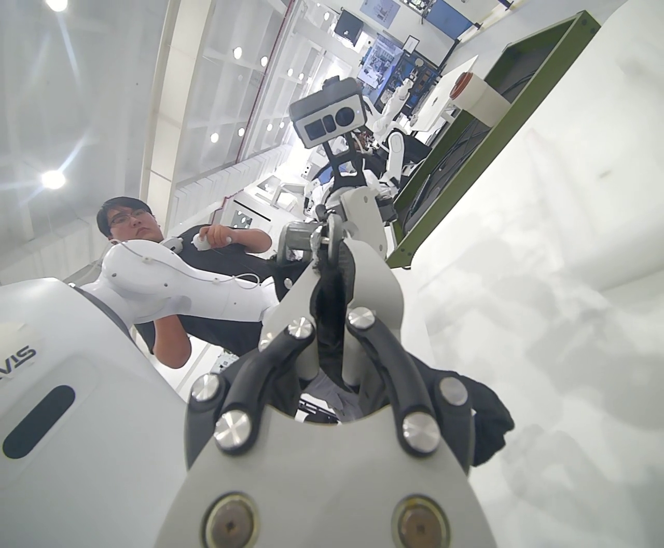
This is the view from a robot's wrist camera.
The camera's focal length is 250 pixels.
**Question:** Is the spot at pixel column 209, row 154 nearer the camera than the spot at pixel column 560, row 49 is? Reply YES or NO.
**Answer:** NO

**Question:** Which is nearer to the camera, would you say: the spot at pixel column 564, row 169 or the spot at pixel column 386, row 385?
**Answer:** The spot at pixel column 386, row 385, it seems.

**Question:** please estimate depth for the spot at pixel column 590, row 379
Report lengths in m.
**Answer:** It's roughly 0.191 m from the lens.

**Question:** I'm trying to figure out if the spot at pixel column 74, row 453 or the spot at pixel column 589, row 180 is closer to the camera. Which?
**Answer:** The spot at pixel column 74, row 453 is closer.

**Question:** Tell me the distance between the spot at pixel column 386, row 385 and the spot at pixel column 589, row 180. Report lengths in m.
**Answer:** ~0.374 m

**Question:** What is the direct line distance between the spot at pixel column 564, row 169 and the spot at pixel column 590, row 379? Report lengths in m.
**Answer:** 0.269 m

